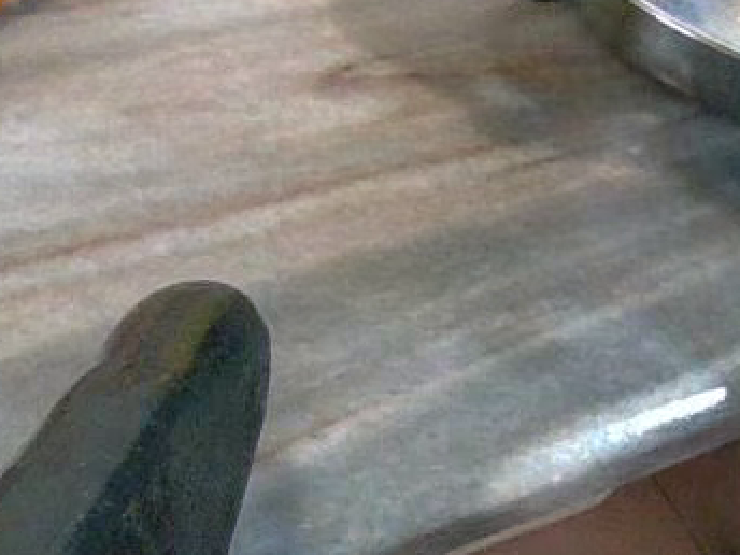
closer to camera (point (x=119, y=59) vs point (x=304, y=396)) = point (x=304, y=396)
closest between point (x=736, y=429) and point (x=80, y=536) = point (x=80, y=536)
point (x=693, y=257) camera range = 19.0 centimeters
